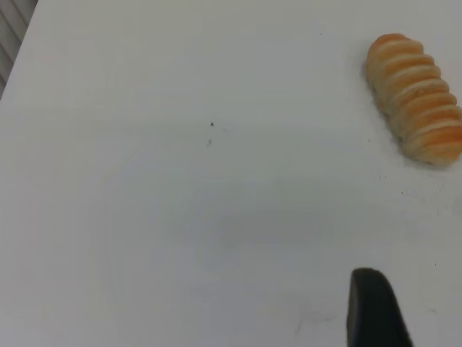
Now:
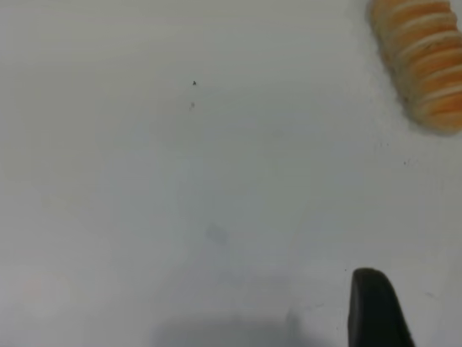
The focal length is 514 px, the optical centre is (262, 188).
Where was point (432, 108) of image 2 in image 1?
[423, 141]
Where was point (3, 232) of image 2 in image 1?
[30, 248]
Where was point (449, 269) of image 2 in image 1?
[448, 287]
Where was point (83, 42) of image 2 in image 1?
[115, 90]
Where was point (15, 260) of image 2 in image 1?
[39, 274]
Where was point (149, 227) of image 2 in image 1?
[166, 246]
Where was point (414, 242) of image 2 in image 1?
[414, 263]
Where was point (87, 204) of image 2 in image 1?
[110, 224]
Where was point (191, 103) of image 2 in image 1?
[208, 140]
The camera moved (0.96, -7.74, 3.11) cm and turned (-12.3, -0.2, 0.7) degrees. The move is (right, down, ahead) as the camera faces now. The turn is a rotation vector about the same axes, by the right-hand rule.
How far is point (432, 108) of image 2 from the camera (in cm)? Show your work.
In image 1: (423, 141)
Lens distortion: small
With the camera's turn undone = (423, 141) rotated by (12.3, 0.2, -0.7) degrees = (431, 23)
Disparity in y = 23 - 108 = -85 px
Pixels from centre = 23 - 188 = -165 px
Depth = (focal length * move down - pixels from centre * move ahead) / disparity = (514 * (-7.74) - (-165) * 3.11) / (-85) = (-3978.36 - (-513.15)) / (-85) = -3465.21 / (-85) = 40.8 cm
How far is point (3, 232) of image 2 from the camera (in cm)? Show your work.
In image 1: (30, 248)
Lens distortion: small
With the camera's turn undone = (30, 248) rotated by (12.3, 0.2, -0.7) degrees = (33, 140)
Disparity in y = 140 - 232 = -92 px
Pixels from centre = 140 - 188 = -48 px
Depth = (focal length * move down - pixels from centre * move ahead) / disparity = (514 * (-7.74) - (-48) * 3.11) / (-92) = (-3978.36 - (-149.28)) / (-92) = -3829.08 / (-92) = 41.6 cm
